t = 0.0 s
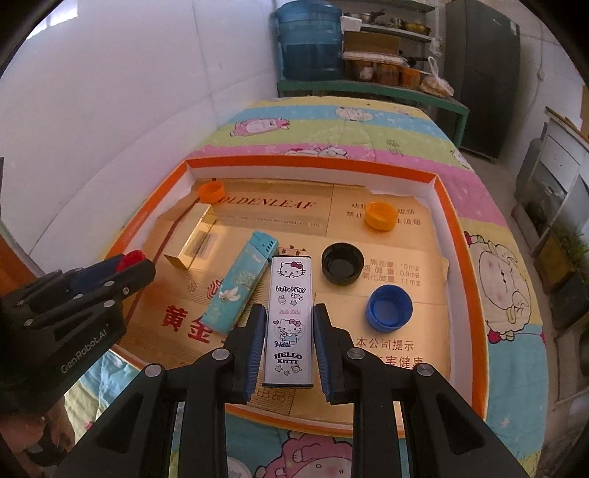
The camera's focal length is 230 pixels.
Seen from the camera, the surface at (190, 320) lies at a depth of 151 mm.
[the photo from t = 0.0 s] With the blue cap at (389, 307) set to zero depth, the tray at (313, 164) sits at 86 mm.
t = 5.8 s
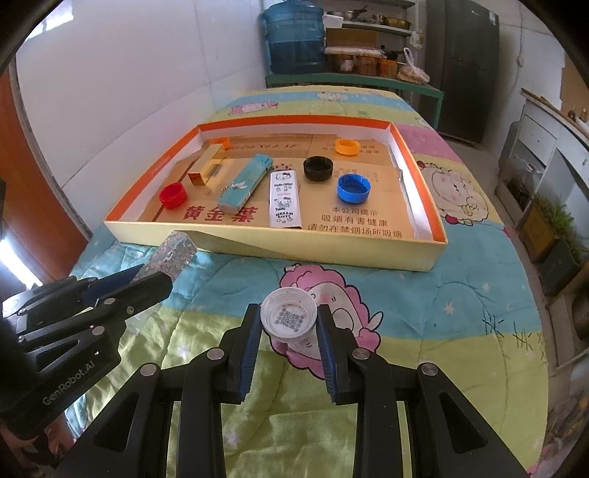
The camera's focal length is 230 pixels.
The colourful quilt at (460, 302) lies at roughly 131 mm from the camera.
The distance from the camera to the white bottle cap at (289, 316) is 119 mm.
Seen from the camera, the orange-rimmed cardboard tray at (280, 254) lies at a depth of 160 mm.
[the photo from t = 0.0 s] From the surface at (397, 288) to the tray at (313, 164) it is 155 mm.
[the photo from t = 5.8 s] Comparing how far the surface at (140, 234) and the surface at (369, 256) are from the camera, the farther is the surface at (140, 234).
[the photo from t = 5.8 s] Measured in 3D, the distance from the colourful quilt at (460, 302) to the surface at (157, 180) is 342 mm.
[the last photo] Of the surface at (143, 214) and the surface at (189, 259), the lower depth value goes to the surface at (189, 259).
